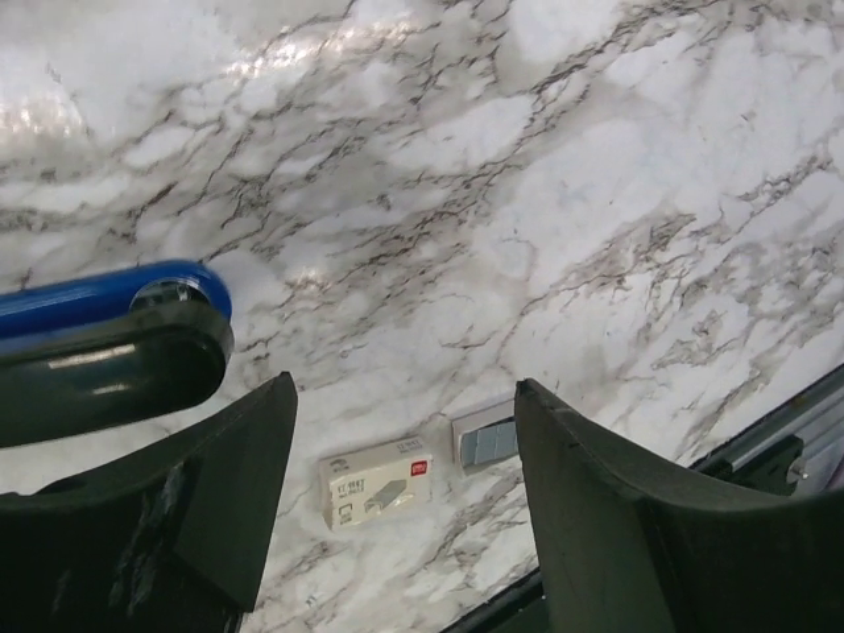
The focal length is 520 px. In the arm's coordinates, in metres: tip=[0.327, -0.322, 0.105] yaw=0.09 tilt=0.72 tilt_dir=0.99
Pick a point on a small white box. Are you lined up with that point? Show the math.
Small white box: pixel (383, 480)
Where the gripper would land, going straight down: (313, 308)
Gap right in the image ~ 0.023 m
Gap up in the image ~ -0.087 m
Image right, in the arm's axes = (cos(yaw), sin(yaw)) = (cos(0.09), sin(0.09)) = (0.996, 0.090)
Image up, in the arm's axes = (-sin(yaw), cos(yaw)) = (-0.090, 0.996)
Move = gap right * image right + gap up * image up = 0.023 * (0.996, 0.090) + (-0.087) * (-0.090, 0.996) = (0.031, -0.085) m
New position = tip + move = (0.327, -0.322) + (0.031, -0.085) = (0.358, -0.407) m
Distance to move = sqrt(0.031**2 + (-0.085)**2) = 0.090 m
Lined up (within 0.02 m)? 0.090 >= 0.02, so no
